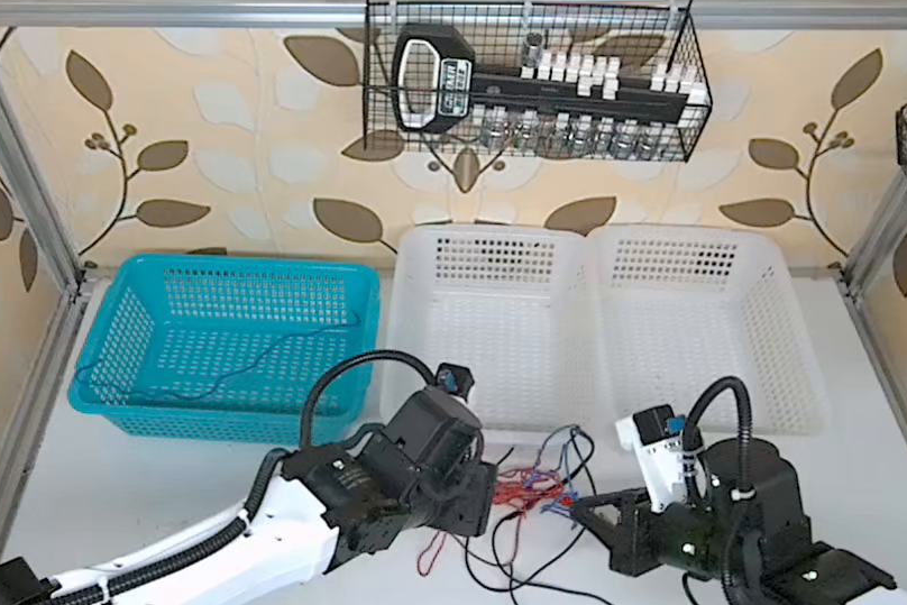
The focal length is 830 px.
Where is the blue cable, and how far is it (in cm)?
(281, 346), 114.3 cm
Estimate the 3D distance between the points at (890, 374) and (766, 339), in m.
0.230
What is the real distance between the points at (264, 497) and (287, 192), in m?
0.696
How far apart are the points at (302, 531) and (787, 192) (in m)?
0.908
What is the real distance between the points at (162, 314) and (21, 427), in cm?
23.9
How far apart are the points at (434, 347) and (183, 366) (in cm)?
34.4
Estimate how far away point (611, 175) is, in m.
1.127
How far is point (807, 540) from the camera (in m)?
0.650
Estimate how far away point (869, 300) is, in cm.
125.1
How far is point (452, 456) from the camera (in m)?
0.641
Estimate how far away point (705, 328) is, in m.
1.161
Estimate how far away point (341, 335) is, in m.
1.149
